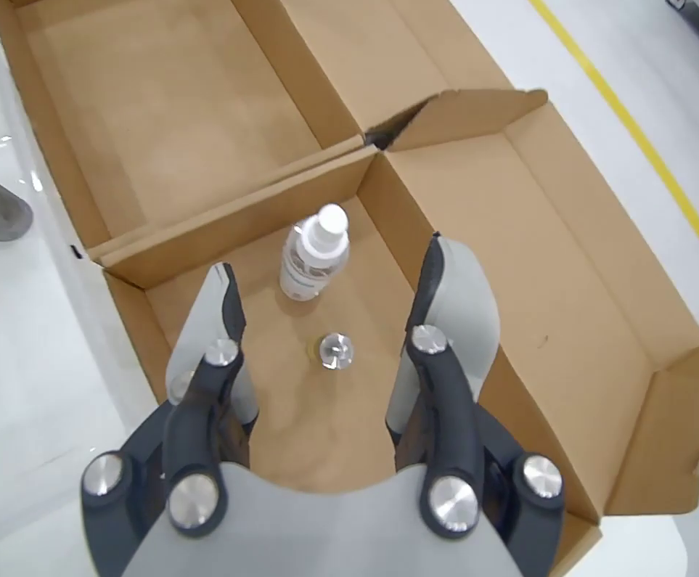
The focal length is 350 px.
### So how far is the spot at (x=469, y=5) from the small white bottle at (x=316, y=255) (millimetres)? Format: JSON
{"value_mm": 1683}

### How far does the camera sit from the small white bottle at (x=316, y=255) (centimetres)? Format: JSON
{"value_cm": 19.1}

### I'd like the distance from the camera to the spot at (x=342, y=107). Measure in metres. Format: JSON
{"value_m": 0.269}

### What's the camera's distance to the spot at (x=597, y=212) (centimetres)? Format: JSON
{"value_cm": 37.3}

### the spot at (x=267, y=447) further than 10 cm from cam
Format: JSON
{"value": true}

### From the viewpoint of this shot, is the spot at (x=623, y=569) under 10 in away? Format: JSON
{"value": false}

